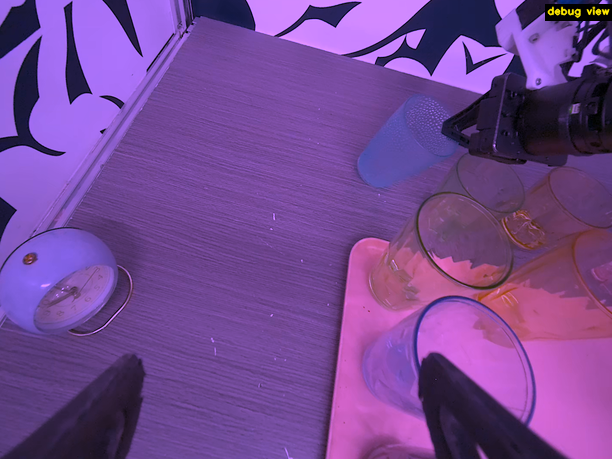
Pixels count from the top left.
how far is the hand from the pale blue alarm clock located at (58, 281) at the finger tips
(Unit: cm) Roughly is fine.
24
